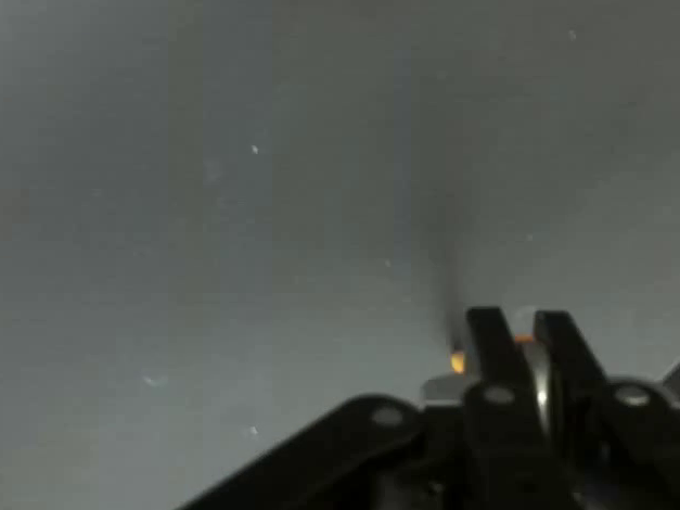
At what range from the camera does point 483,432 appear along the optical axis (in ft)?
0.38

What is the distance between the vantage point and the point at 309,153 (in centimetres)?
21.2

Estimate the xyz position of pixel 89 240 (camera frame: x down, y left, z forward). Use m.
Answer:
(-0.004, 0.069, 0.224)

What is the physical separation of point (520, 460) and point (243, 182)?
0.13m

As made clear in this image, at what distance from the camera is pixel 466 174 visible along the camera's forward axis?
226 millimetres

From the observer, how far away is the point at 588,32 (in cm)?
19.9

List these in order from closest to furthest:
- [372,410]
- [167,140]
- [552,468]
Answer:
[552,468] → [372,410] → [167,140]

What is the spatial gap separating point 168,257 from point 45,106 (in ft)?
0.19

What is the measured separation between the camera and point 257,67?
0.631ft

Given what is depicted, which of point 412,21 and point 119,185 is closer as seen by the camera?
point 412,21

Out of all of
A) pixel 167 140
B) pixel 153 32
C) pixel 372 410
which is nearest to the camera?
pixel 372 410

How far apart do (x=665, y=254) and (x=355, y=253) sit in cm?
10.9

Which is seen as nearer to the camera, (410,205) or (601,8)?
(601,8)

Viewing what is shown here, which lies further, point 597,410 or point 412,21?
point 412,21

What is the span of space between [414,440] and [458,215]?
0.13 metres

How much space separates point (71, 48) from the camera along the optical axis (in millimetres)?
183

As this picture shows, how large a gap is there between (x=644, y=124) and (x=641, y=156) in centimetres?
1.3

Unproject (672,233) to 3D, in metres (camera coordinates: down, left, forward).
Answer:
(-0.007, -0.110, 0.258)

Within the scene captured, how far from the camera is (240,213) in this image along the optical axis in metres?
0.22

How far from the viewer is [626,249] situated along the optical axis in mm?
261

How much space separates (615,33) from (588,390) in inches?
4.26

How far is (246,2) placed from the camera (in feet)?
0.59

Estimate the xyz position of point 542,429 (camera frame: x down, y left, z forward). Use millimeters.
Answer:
(26, -30, 116)
